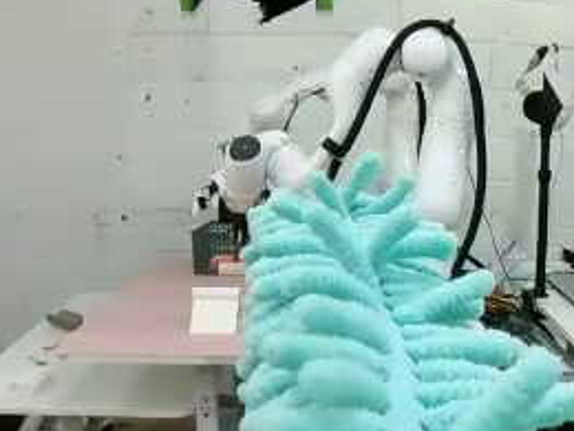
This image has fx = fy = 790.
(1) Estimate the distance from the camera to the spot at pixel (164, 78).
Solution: 3.27 meters
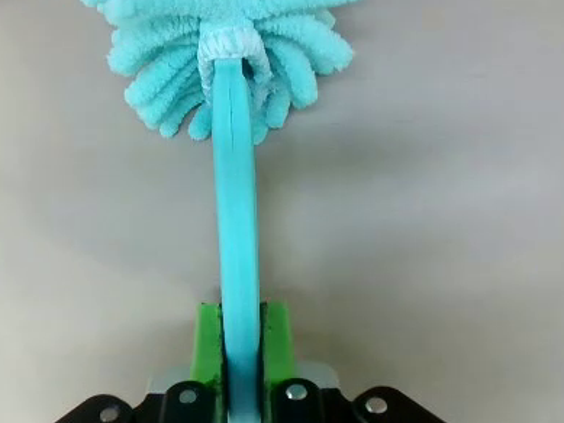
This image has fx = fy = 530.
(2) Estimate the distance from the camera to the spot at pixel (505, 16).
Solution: 0.15 meters
